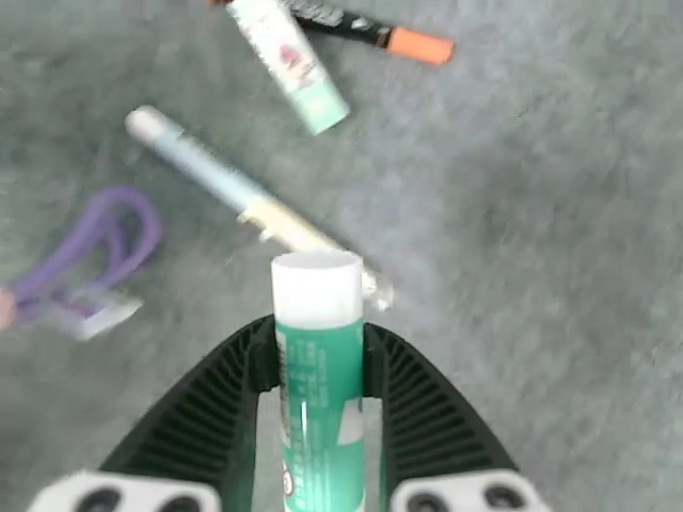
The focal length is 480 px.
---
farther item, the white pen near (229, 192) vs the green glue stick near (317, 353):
the white pen
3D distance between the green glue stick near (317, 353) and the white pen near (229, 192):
12.7 centimetres
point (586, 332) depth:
25.1 centimetres
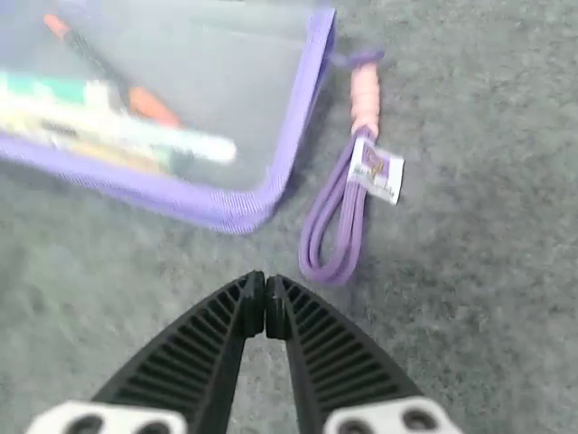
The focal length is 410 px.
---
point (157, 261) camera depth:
21.2 centimetres
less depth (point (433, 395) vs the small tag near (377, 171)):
point (433, 395)
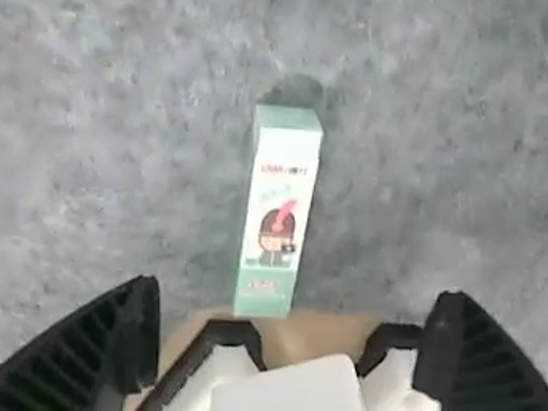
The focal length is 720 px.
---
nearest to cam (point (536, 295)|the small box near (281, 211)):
the small box near (281, 211)
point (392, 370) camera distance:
23.1 centimetres
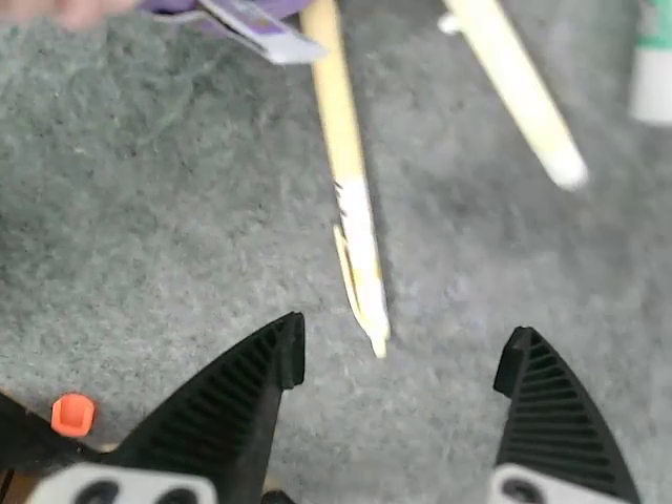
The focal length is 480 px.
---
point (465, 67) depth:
16.1 centimetres
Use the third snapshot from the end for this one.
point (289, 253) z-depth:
20.6 centimetres
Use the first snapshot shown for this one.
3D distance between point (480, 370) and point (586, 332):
5.7 centimetres
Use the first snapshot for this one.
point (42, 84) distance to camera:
21.5 centimetres
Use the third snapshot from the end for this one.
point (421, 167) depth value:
21.2 centimetres
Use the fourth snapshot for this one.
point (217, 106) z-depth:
17.3 centimetres
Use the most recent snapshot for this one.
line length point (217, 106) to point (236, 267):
6.5 centimetres
